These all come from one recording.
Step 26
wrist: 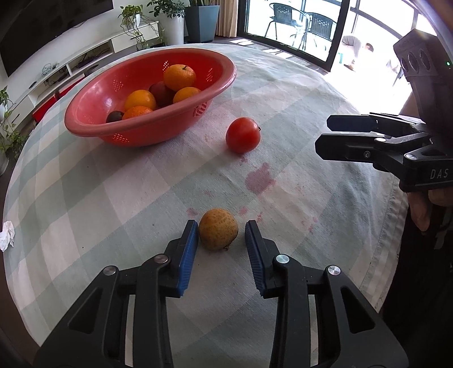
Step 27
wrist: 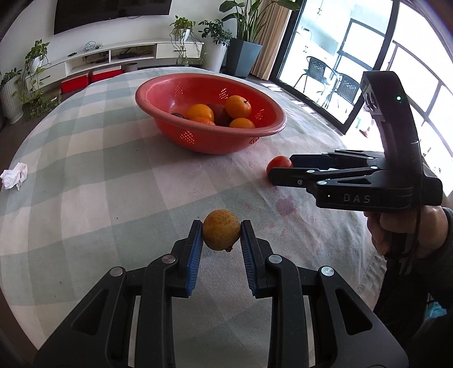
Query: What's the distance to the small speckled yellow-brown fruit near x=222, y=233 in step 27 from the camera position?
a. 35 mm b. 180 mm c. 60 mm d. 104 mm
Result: d
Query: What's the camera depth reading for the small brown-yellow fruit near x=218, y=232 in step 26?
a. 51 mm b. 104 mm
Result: b
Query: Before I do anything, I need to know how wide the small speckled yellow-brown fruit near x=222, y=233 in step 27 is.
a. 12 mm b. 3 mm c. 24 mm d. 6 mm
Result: c
